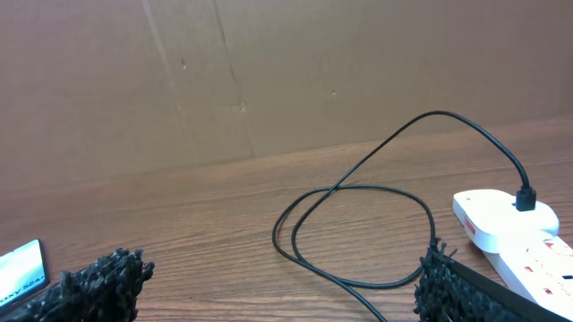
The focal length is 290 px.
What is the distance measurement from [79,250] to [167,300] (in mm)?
240

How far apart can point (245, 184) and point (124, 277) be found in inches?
18.89

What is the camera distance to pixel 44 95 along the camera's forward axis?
0.662 meters

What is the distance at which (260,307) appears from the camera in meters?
0.305

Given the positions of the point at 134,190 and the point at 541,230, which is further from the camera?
the point at 134,190

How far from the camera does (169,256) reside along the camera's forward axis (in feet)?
1.350

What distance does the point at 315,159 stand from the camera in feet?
1.961

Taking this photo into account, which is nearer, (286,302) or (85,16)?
(286,302)

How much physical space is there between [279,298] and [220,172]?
0.375m

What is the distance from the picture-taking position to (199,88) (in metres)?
0.617

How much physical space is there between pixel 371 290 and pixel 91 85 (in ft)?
2.256

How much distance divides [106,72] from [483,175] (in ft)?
2.420

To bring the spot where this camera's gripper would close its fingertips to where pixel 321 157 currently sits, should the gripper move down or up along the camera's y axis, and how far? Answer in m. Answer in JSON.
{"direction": "up", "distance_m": 0.039}

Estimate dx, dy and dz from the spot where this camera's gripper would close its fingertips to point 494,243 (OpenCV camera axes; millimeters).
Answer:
(199, 44, 176)

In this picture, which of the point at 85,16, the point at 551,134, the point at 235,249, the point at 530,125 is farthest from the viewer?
the point at 85,16

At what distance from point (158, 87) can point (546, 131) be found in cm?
75.1

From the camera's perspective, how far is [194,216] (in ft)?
1.622

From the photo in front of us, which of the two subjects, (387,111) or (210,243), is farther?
(387,111)

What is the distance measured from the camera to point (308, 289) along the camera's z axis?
313 millimetres

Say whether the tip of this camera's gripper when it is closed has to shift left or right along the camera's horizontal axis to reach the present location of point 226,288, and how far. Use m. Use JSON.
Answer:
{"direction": "left", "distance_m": 0.066}

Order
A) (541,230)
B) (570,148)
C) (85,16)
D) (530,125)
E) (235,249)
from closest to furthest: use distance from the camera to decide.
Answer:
(541,230)
(235,249)
(570,148)
(530,125)
(85,16)

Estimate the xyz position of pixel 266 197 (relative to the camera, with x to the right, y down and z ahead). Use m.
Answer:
(-0.030, 0.065, 0.504)

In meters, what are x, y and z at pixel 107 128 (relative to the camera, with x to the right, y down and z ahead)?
(-0.416, -0.074, 0.681)

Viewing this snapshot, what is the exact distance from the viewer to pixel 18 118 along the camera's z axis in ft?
2.281

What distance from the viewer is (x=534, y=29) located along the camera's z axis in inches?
19.91

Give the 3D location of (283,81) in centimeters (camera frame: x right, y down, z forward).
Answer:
(-0.1, -15.9, 59.3)

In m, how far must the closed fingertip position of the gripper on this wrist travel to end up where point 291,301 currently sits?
0.238
